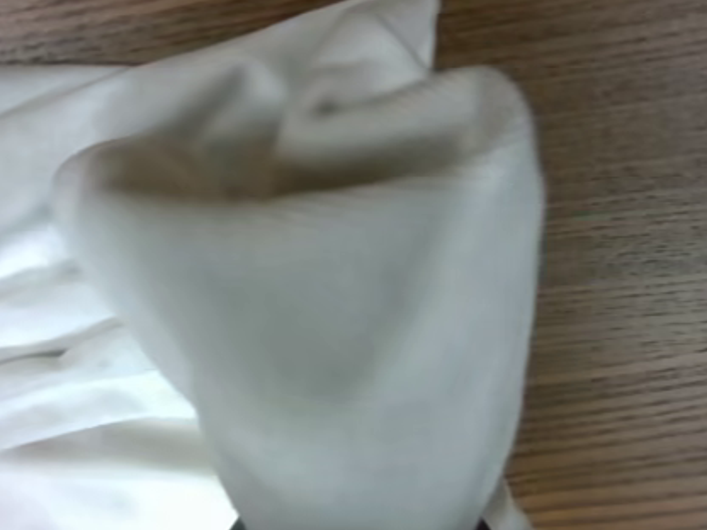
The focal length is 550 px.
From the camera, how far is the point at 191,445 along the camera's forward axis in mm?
172

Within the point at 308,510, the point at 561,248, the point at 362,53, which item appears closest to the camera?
the point at 308,510

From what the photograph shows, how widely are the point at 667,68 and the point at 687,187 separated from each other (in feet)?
0.106

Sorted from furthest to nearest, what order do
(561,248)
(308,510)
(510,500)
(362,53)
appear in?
(510,500) → (561,248) → (362,53) → (308,510)

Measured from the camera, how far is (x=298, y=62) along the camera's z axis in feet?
0.432

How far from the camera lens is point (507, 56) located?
13.3 centimetres

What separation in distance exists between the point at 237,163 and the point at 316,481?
88 millimetres

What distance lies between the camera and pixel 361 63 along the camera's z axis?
13.0 cm

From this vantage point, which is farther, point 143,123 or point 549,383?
point 549,383

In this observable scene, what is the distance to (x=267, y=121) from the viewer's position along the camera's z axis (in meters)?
0.137

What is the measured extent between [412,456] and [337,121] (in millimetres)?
83

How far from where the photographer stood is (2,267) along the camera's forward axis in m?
0.150

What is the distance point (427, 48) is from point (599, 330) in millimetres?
95

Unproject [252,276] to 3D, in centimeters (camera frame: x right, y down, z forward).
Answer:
(-2.2, 0.2, 12.4)

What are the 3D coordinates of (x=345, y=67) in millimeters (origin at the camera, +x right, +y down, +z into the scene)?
(-2, -47, 131)

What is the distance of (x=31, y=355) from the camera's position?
161 millimetres

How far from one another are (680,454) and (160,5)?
20.2cm

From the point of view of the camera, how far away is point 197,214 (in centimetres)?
13.4

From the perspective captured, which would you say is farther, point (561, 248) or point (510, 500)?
point (510, 500)

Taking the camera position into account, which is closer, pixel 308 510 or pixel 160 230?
pixel 308 510

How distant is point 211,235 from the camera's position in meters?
0.130

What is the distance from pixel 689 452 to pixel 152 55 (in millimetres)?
200

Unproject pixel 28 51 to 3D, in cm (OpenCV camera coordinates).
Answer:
(-7.9, -5.2, 13.5)
